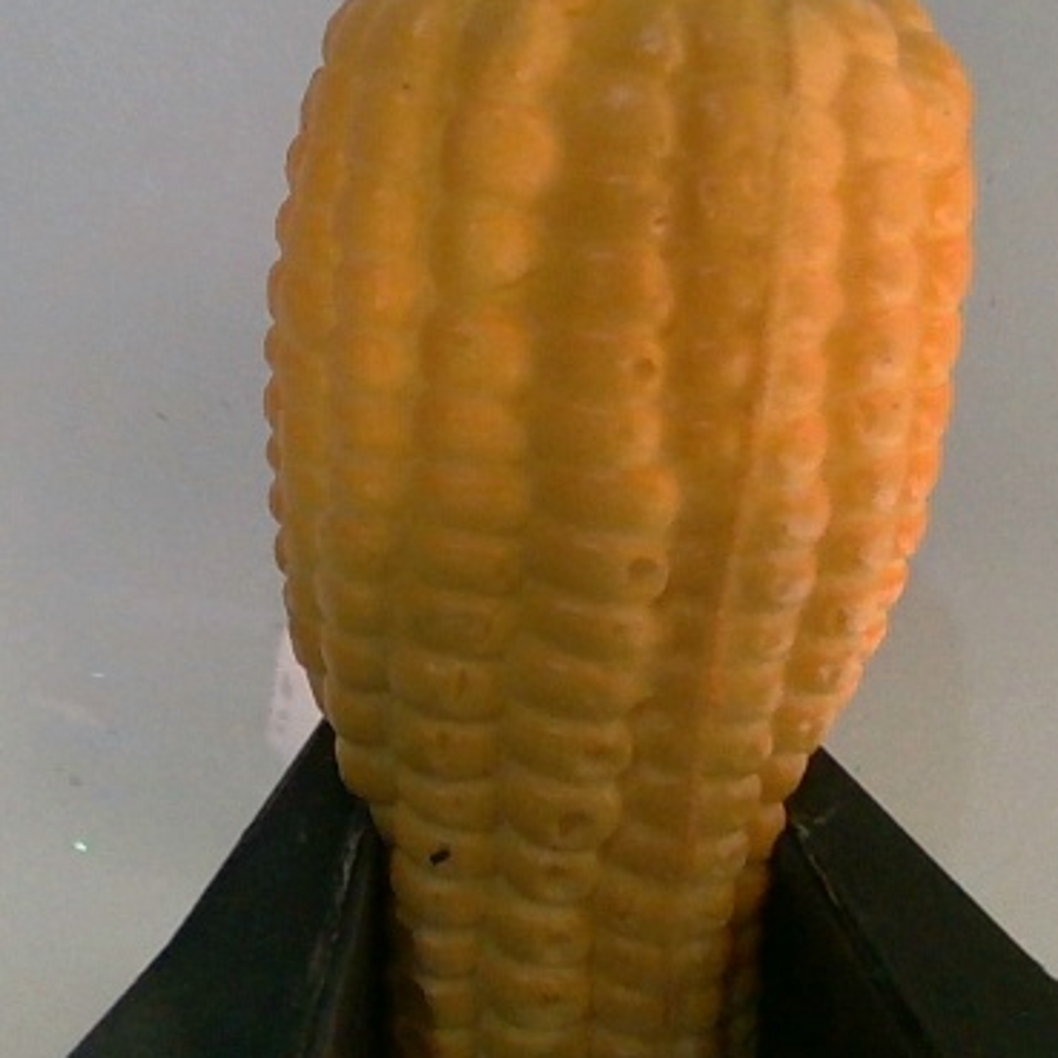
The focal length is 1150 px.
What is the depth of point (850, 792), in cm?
7.8
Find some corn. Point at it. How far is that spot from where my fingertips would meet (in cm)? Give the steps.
Where the fingertips would meet: pixel (549, 703), depth: about 10.0 cm
Corn: pixel (617, 465), depth: about 6.5 cm
Forward = object depth - fingertip depth = 6.5 - 10.0 = -3.5 cm
Right of the fingertips: about 0.1 cm
Down from the fingertips: about -2.1 cm
Straight-line distance = sqrt(forward^2 + right^2 + down^2) = sqrt((-3.5)^2 + 0.1^2 + (-2.1)^2) = 4.1 cm
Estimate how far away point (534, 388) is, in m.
0.066
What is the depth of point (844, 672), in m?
0.073
